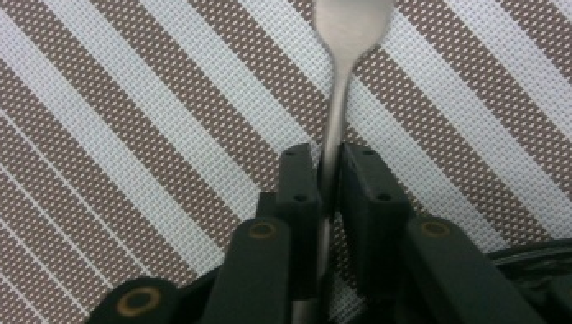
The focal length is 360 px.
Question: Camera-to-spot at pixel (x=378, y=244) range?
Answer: 2.9 in

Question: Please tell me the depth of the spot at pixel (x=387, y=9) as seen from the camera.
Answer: 3.7 in

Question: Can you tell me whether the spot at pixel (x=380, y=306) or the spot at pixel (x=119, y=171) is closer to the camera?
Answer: the spot at pixel (x=380, y=306)

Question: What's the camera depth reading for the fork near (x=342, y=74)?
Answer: 3.7 in

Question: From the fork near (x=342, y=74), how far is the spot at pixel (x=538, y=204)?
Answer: 2.9 in

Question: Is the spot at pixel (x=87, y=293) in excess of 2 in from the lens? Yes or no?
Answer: yes

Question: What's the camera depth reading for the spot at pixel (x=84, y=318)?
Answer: 4.8 in

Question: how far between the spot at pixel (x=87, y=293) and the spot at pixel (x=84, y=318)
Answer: 0.3 in

